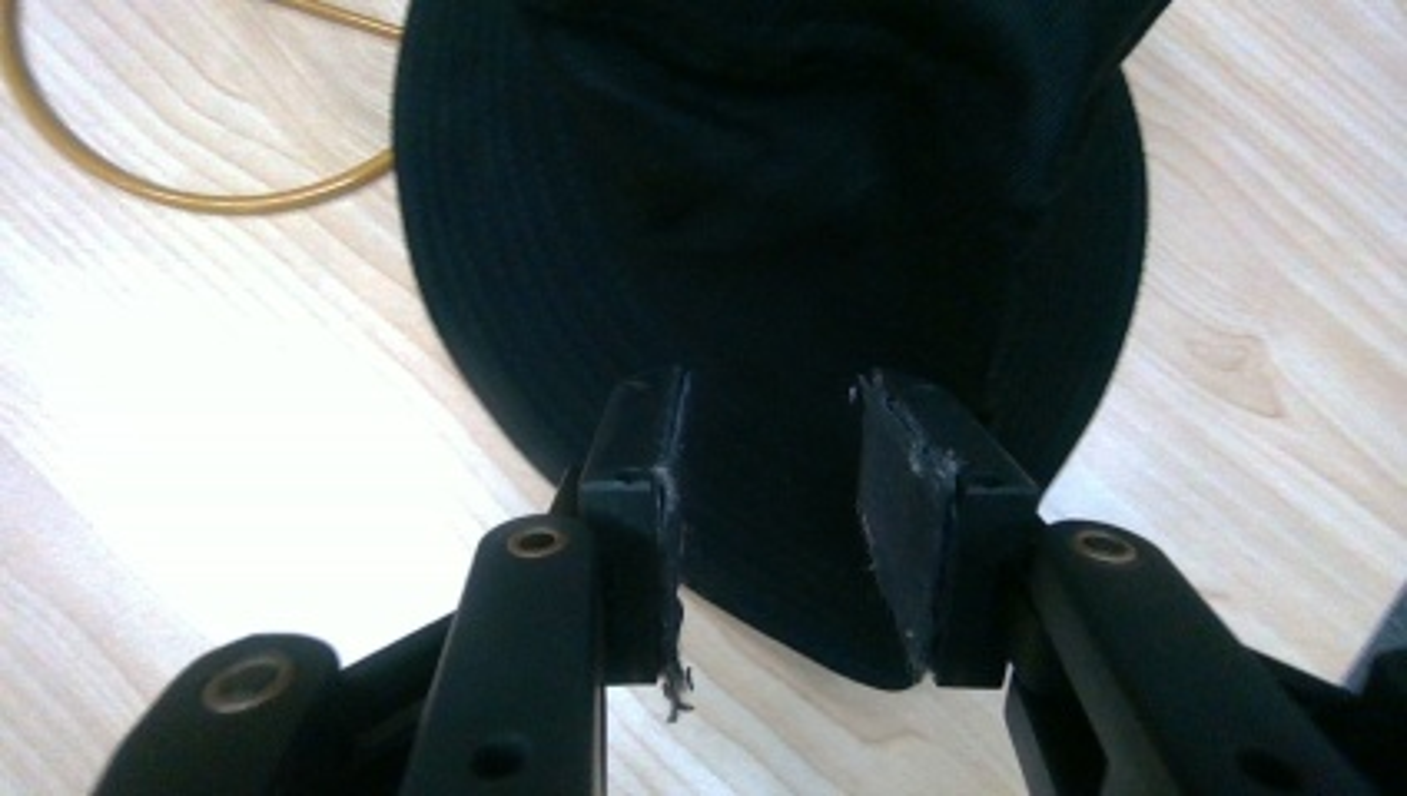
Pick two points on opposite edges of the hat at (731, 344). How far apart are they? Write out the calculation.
Physical size ≈ 21.3 cm
Endpoints: (449, 344), (1116, 344)
Apparent size = 1116 − 449 = 667 px
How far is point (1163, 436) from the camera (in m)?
0.234
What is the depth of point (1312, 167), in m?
0.256
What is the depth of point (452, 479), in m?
0.219
